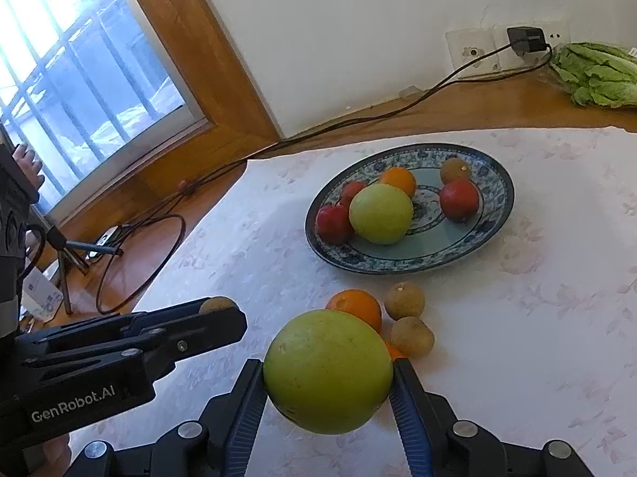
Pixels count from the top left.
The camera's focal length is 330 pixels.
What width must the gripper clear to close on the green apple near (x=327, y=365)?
About 0.042 meters.
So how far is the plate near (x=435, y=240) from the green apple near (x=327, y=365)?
About 0.165 meters.
